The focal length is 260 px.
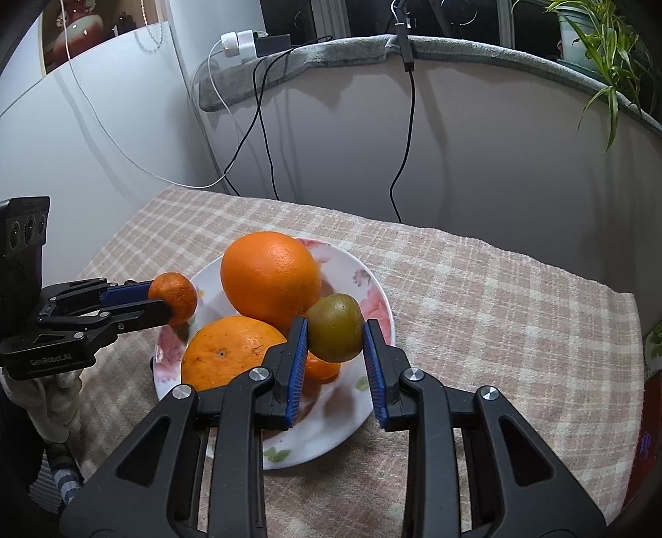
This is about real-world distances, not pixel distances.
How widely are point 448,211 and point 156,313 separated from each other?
0.404m

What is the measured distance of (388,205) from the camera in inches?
16.81

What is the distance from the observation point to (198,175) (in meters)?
0.541

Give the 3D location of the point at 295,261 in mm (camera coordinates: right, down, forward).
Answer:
(-23, 0, 156)

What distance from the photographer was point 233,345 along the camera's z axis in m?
0.121

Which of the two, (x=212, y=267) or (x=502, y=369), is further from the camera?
(x=212, y=267)

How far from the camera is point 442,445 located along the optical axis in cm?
4.8

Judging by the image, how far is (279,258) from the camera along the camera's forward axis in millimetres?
154

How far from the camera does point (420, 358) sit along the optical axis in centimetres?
16.2

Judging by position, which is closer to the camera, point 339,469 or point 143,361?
point 339,469

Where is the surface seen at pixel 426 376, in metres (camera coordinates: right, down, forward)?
(0.032, 0.040, 0.078)

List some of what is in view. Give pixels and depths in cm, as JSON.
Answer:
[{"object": "flowered white plate", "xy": [372, 289], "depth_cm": 17.0}, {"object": "small orange fruit", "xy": [323, 368], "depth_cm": 14.5}, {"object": "green-brown kiwi", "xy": [335, 327], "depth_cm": 11.4}]

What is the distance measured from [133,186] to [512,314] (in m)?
0.637

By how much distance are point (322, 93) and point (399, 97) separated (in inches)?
4.77

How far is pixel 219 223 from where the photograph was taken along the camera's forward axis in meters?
0.313

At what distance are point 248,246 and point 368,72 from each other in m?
0.291

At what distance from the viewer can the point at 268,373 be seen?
0.260 feet

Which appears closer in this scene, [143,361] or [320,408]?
[320,408]
